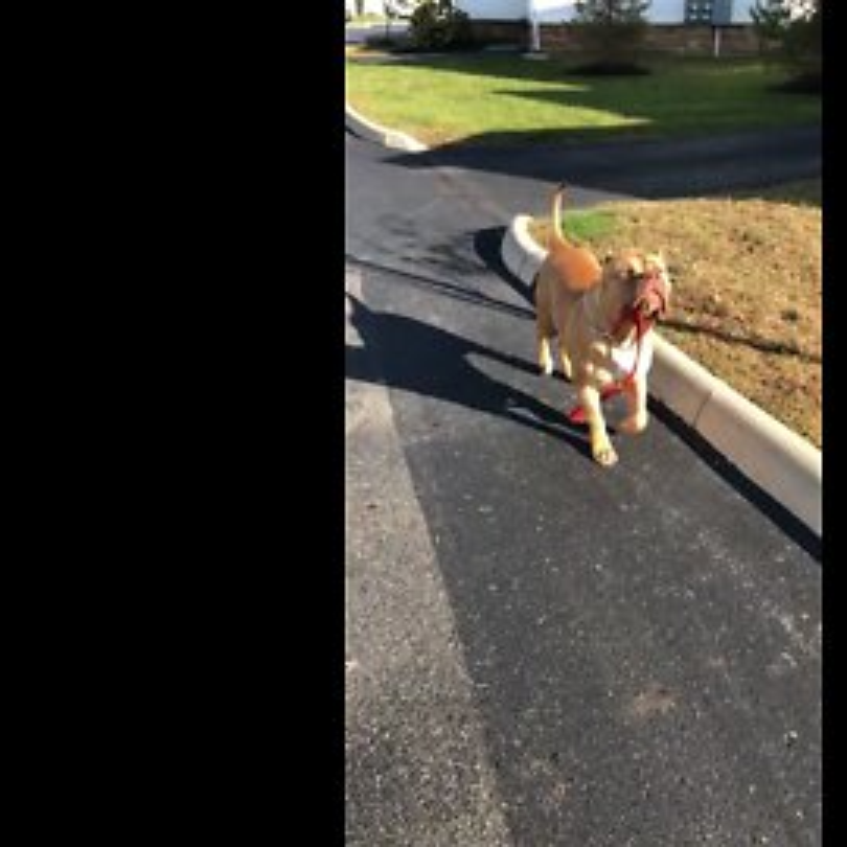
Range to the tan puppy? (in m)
2.99 m.
